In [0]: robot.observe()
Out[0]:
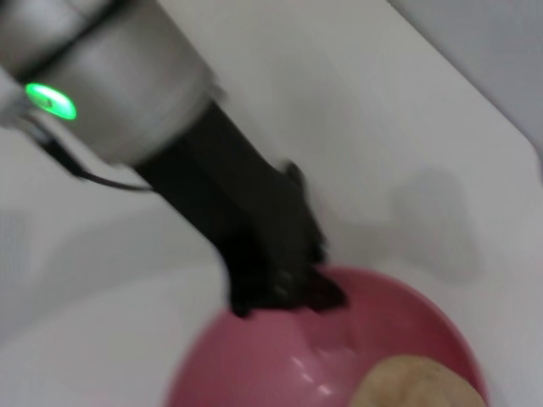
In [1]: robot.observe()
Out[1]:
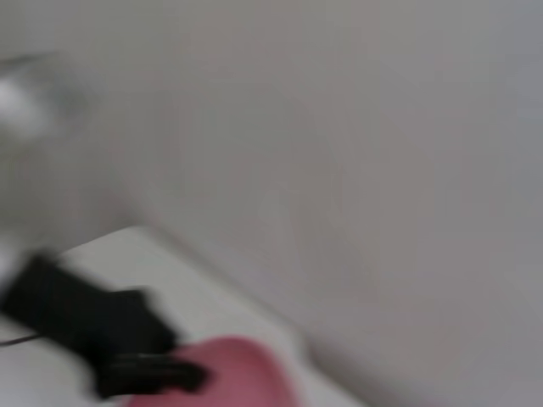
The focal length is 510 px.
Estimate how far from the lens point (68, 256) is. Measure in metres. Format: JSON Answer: {"value_m": 0.767}
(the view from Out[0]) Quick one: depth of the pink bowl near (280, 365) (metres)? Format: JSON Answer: {"value_m": 0.369}
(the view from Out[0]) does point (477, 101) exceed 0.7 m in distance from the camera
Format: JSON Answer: {"value": false}
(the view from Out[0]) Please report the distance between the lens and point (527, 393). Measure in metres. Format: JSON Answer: {"value_m": 0.346}
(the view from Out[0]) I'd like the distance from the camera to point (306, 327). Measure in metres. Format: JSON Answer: {"value_m": 0.373}
